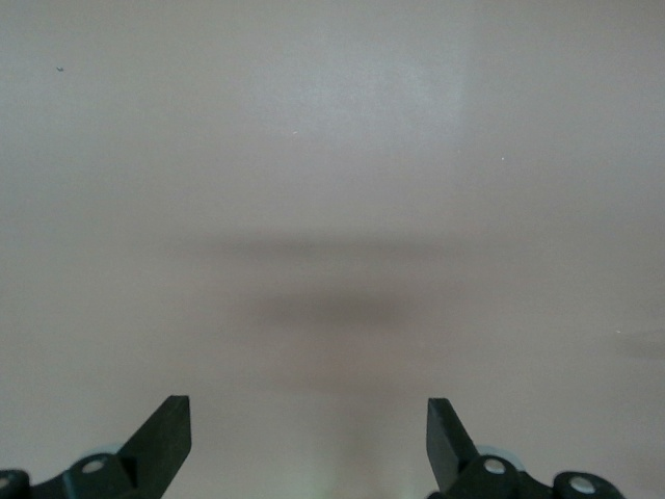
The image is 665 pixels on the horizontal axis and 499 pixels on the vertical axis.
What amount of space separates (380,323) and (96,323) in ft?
1.396

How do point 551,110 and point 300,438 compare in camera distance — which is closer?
point 551,110

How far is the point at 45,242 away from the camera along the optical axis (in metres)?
0.572

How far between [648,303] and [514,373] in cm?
21.1

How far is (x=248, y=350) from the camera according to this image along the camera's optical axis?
23.74 inches

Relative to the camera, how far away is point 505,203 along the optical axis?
0.541 metres

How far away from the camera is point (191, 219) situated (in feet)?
1.832

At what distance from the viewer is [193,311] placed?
1.938 feet

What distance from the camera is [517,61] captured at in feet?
1.638

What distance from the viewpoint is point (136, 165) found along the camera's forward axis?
54.3 centimetres

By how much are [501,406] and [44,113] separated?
2.529 ft

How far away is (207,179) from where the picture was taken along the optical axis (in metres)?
0.545

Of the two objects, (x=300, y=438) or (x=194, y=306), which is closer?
(x=194, y=306)

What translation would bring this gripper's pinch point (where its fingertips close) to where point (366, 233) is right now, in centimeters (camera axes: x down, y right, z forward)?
(-9.1, 5.2, 39.2)

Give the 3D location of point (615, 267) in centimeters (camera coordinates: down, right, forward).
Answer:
(1.9, 39.1, 55.7)

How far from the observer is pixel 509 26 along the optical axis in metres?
0.490

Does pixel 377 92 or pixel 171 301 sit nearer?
pixel 377 92

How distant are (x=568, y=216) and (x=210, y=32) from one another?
527mm

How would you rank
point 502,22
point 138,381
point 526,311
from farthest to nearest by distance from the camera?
point 138,381, point 526,311, point 502,22

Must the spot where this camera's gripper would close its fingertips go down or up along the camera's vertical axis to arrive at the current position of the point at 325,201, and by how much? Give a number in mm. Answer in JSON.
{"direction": "up", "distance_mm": 134}

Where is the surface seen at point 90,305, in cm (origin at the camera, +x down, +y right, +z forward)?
(7.6, -36.3, 59.3)

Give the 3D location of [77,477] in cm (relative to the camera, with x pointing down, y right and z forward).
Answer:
(5.6, -6.5, 10.0)

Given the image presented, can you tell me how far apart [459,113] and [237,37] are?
0.976ft

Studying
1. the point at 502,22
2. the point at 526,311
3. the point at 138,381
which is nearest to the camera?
the point at 502,22

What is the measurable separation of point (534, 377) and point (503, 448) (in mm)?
129

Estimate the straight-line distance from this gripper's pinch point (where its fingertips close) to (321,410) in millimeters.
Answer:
493

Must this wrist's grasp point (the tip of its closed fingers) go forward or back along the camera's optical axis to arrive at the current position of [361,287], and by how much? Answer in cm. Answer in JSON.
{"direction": "forward", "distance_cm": 41.0}
